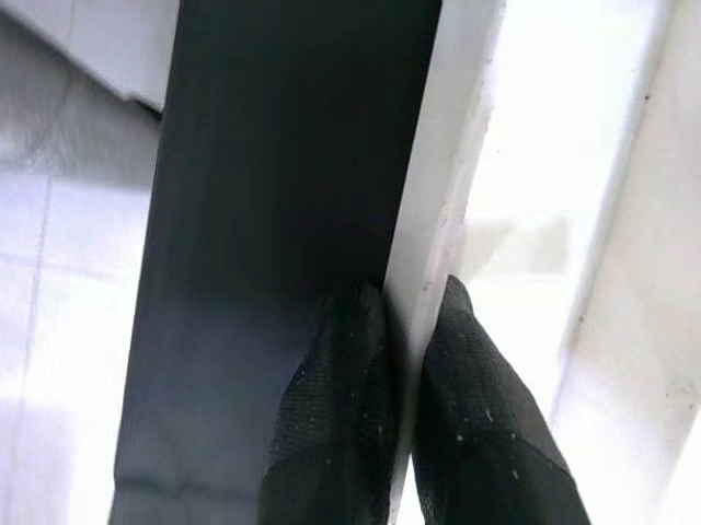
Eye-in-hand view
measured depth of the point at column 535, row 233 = 125 millimetres
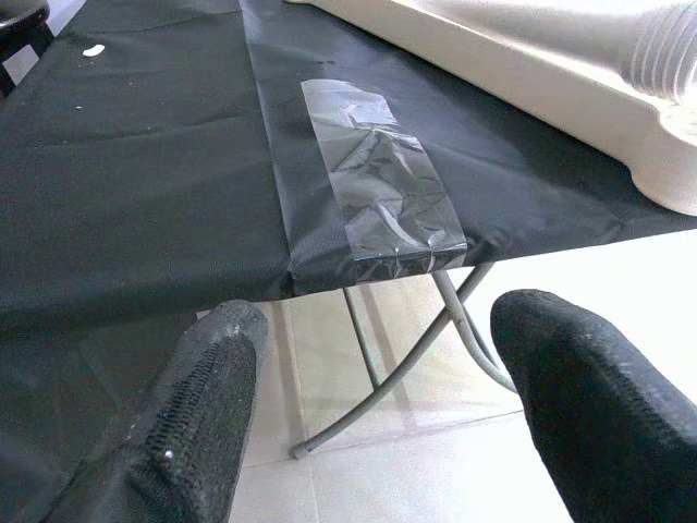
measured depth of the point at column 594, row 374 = 67 millimetres
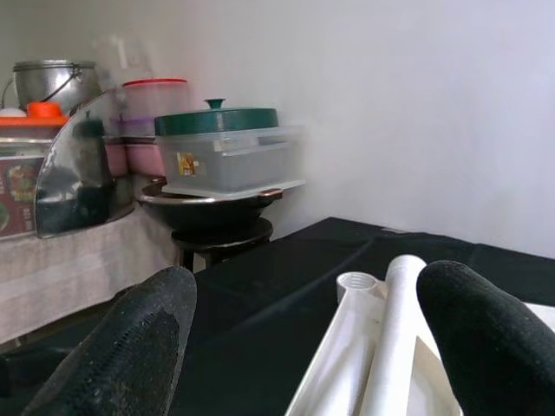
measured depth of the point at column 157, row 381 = 73 millimetres
